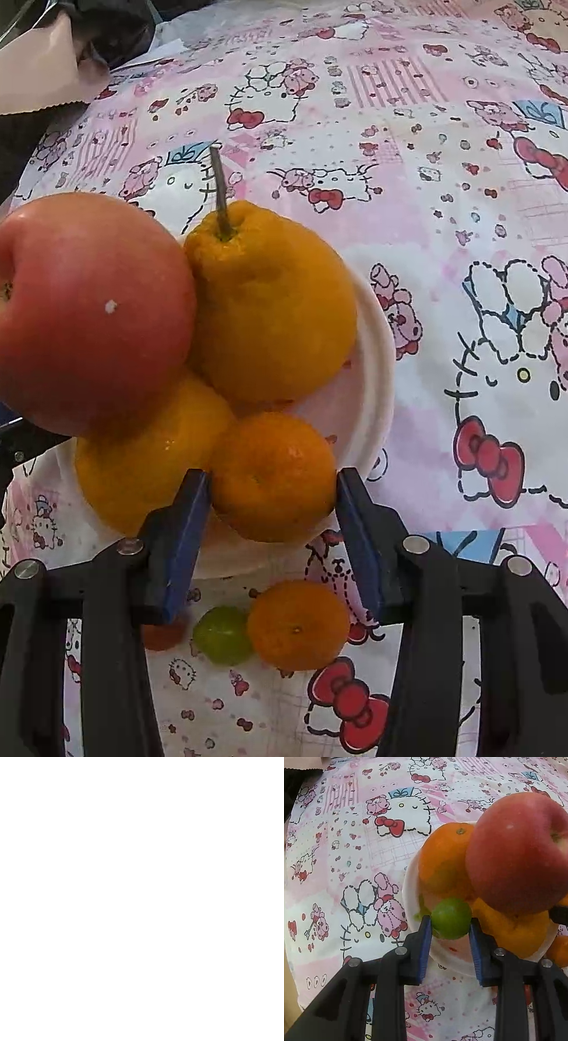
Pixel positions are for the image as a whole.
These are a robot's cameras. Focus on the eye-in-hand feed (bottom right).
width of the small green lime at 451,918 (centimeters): 2.9
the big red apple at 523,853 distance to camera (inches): 2.6
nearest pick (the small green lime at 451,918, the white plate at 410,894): small green lime
